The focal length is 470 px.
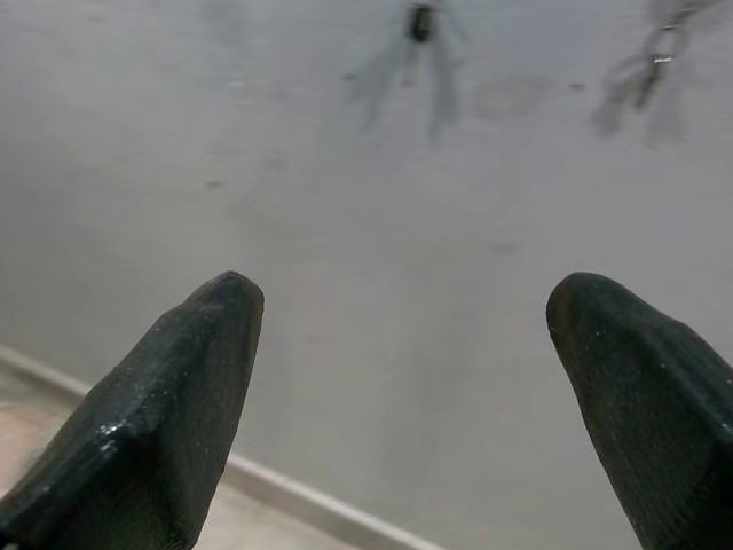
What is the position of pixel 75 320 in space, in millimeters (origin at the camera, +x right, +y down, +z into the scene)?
(-551, 99, 882)

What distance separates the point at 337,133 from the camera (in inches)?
20.95

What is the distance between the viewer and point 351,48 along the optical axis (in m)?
0.485

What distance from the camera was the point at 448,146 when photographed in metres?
0.495

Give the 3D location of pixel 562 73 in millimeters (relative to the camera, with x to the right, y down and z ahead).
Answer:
(184, -180, 428)

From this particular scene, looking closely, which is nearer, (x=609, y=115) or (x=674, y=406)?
(x=674, y=406)

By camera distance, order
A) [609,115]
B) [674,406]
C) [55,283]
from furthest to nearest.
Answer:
1. [55,283]
2. [609,115]
3. [674,406]

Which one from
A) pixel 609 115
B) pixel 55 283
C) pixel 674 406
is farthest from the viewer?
pixel 55 283

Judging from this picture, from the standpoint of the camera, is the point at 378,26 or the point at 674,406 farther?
the point at 378,26

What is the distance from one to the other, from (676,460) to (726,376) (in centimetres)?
1.4

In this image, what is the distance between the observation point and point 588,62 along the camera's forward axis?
0.416 metres

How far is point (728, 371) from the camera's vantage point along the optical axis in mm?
66

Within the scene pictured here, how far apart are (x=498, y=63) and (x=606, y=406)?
43.3 cm

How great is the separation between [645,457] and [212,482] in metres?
0.069

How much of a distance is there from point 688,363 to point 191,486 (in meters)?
0.075

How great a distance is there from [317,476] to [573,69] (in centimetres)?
78.1

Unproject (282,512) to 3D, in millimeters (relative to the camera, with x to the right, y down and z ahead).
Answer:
(-159, 473, 896)

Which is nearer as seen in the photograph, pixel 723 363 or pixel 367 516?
pixel 723 363

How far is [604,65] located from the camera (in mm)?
413

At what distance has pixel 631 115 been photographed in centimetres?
42.2

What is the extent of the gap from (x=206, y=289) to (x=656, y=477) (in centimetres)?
8.0

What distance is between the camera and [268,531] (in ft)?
2.846

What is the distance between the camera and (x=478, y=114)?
1.543 feet
